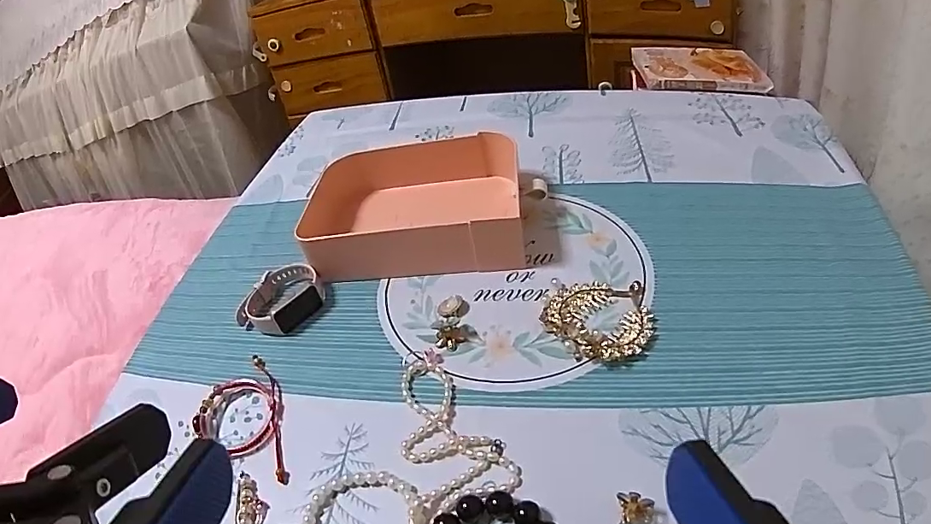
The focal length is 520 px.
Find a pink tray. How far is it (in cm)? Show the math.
Pixel: (412, 209)
Edges: (302, 214), (519, 199)
Size in the image = √((519 - 302)² + (214 - 199)²) = 218 px
Real size ≈ 18.7 cm
Depth = focal length × real size / size in the image = 520 × 18.7 / 218 = 44.6 cm
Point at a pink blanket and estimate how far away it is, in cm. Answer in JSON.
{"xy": [46, 302], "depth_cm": 73.2}
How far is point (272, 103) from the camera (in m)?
1.423
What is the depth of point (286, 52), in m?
1.220
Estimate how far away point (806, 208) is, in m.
0.376
